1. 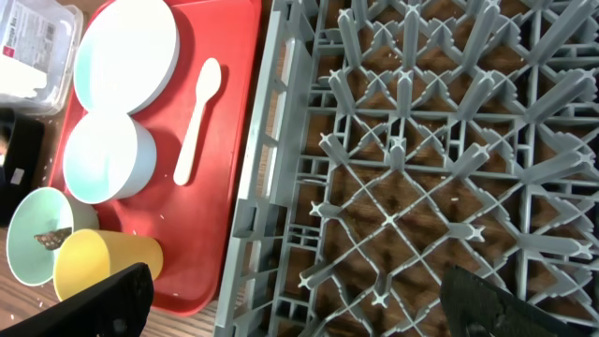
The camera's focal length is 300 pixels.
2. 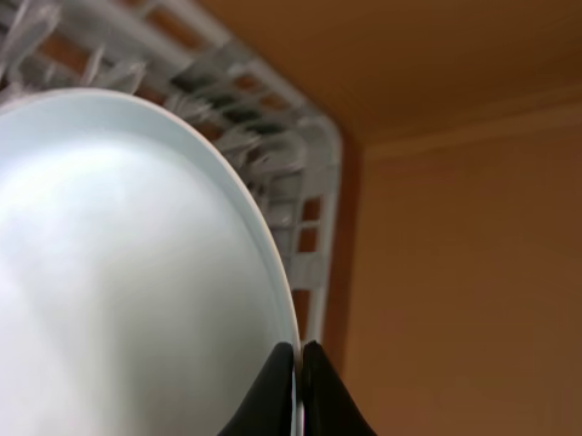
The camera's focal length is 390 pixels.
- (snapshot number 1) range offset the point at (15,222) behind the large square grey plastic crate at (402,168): 0.118 m
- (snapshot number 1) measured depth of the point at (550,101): 0.223 m
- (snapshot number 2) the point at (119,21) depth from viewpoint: 0.278 m
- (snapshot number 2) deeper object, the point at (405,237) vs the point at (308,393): the point at (405,237)
